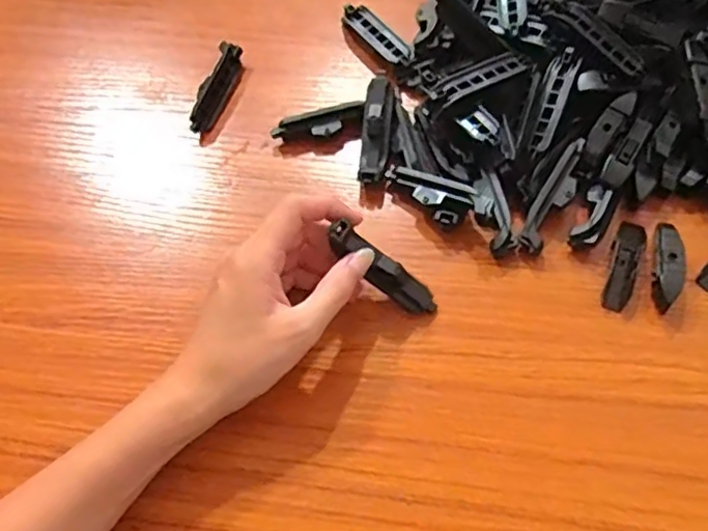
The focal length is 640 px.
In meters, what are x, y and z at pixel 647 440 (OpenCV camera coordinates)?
(0.150, 0.089, 0.319)

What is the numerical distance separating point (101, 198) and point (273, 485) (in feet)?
0.715

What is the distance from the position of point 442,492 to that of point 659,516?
0.105 meters

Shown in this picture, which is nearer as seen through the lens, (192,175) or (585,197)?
(585,197)

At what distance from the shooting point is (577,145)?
375mm

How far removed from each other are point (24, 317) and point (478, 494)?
11.02 inches

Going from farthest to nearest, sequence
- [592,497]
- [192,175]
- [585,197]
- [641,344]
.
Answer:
1. [192,175]
2. [585,197]
3. [641,344]
4. [592,497]

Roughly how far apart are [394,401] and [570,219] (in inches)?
6.08

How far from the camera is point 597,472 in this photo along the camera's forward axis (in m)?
0.314

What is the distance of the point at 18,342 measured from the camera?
1.237ft

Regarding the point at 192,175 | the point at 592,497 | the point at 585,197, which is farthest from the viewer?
the point at 192,175

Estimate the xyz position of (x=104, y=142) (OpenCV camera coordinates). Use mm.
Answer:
(-170, -84, 439)

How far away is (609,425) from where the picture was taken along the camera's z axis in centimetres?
32.4

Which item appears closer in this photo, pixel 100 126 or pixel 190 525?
pixel 190 525

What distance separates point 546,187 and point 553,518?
0.181 m

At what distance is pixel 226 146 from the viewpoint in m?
0.430

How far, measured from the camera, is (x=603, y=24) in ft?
1.270

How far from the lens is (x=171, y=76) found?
46.0 cm

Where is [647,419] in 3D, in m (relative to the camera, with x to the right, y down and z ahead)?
(0.152, 0.080, 0.324)

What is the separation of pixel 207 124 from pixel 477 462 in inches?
10.92

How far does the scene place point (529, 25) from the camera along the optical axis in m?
0.408

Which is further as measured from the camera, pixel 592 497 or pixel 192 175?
pixel 192 175

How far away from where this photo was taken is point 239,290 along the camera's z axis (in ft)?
1.023
